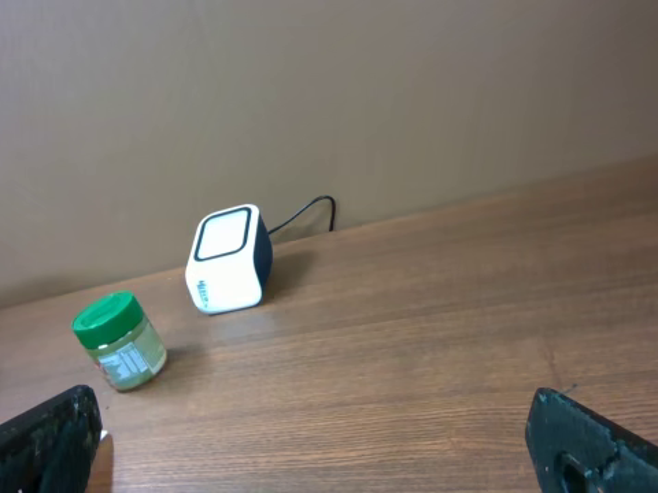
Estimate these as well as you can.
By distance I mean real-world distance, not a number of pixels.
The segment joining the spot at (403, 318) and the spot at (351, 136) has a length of 27.5 cm.
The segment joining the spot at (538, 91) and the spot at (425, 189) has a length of 17.7 cm.
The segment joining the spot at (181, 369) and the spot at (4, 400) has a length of 24.5 cm.
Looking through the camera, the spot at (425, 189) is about 61.2 cm away.
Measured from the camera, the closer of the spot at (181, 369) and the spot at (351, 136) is the spot at (181, 369).
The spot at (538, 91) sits 53.7 cm from the camera.
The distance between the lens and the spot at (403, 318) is 42.0 cm.
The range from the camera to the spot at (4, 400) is 51.0 cm.
